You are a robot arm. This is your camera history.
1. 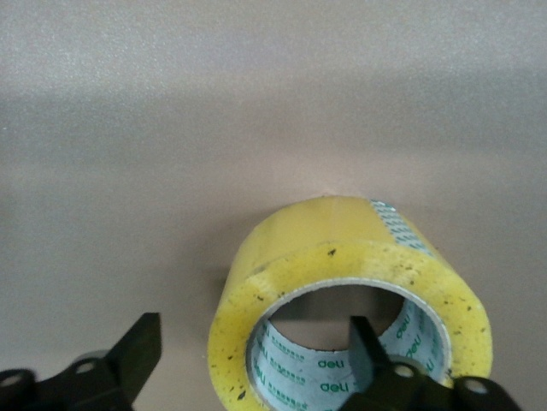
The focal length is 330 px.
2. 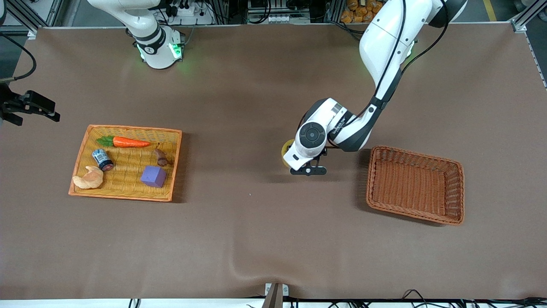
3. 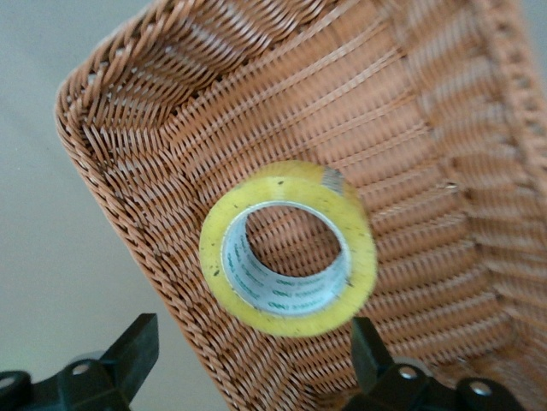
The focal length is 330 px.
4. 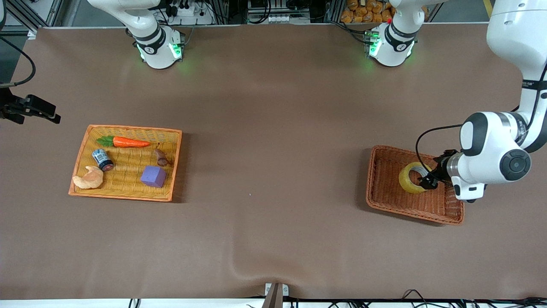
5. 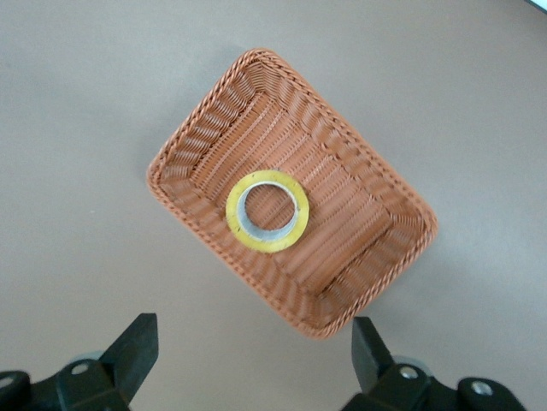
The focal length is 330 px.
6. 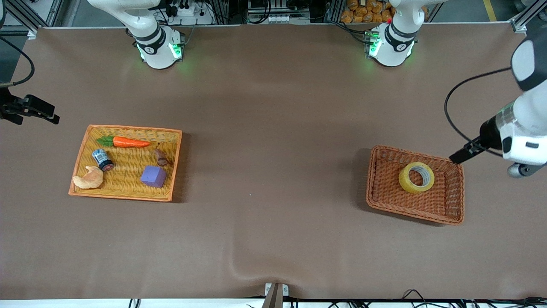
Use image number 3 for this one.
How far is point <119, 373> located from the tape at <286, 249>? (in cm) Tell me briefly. approx 16.3 cm
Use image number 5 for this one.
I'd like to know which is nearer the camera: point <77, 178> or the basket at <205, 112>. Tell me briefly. the basket at <205, 112>
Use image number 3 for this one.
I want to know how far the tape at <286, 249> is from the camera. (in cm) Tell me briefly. I'd estimate 26.4 cm.
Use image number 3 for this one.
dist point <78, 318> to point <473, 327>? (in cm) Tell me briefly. Approximately 36.6 cm.
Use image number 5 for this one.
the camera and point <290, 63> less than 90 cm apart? Yes.
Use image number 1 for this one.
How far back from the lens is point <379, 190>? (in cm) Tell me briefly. 15.3 cm, roughly.
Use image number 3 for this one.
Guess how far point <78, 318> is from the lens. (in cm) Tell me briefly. I'd estimate 33.9 cm.
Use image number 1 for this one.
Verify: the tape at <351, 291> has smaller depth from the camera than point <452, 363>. No.
